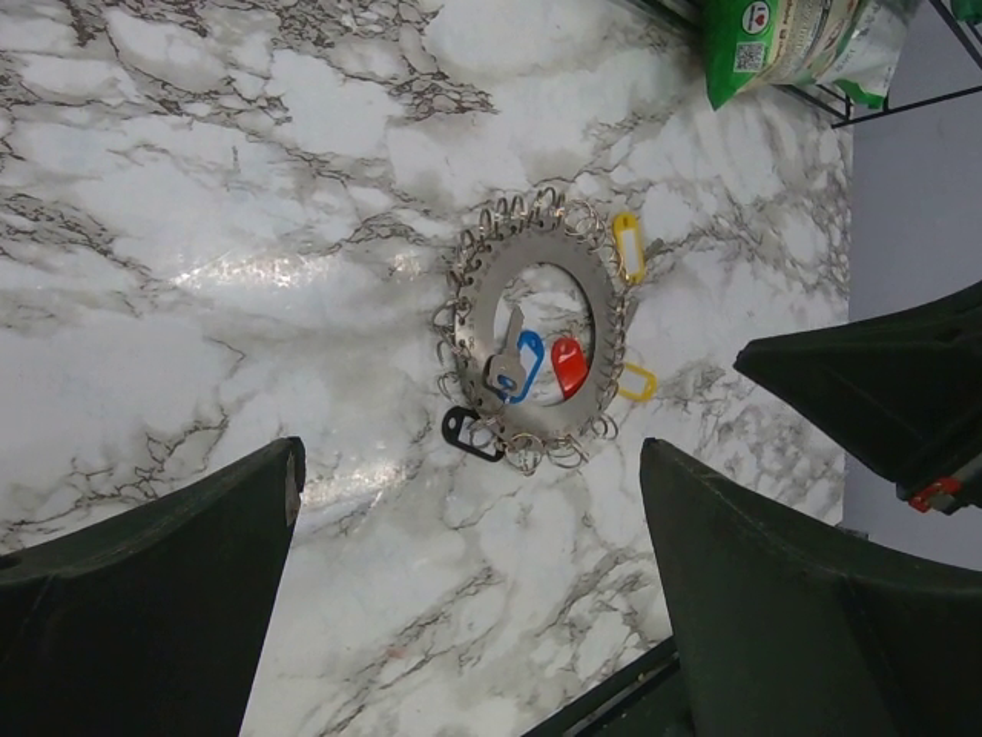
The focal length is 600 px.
### Quick check: is the end effector to the right of the silver key? (yes/no)
No

### Is the black clip found to the left or right of the yellow tag at (625, 226) in this wrist-cam image?
Left

### Tell me if the red tag at (571, 367) is on the right or left side of the gripper as shown in the photo.
Right

### The yellow tag at (625, 226) stays where it is. Does the red tag at (571, 367) need to move up or down in the image to get there?
Up

### In the frame, which way do you look from the yellow tag at (625, 226) to find the black clip: down or up?
Down

